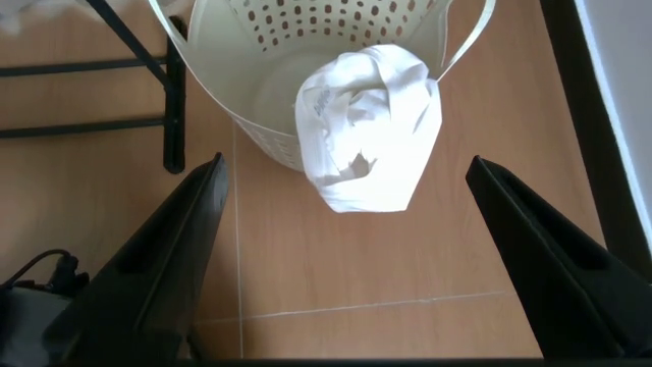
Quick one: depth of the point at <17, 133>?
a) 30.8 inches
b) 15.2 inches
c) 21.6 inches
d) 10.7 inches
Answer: a
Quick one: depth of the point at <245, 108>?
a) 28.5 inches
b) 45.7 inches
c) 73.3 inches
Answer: a
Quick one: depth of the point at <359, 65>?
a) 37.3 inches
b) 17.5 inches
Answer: b
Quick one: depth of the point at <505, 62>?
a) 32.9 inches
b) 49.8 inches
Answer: a
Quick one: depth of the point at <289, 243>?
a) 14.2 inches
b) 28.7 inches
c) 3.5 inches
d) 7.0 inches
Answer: b
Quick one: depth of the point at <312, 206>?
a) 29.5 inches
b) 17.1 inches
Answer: a
